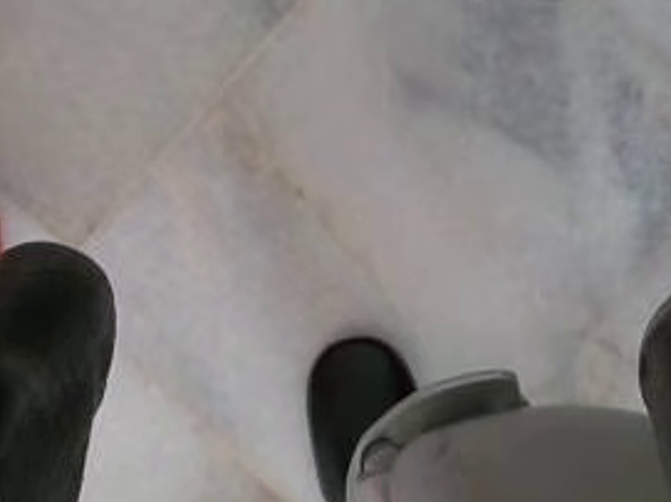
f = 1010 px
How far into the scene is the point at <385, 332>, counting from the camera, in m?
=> 0.635 meters from the camera.
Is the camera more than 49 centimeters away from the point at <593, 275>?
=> yes
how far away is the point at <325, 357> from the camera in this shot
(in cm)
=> About 62.8 centimeters from the camera.
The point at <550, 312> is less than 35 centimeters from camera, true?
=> no
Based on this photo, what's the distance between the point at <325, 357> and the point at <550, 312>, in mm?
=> Just about 143 millimeters.
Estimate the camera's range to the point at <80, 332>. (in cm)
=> I'd estimate 9.1 centimeters.
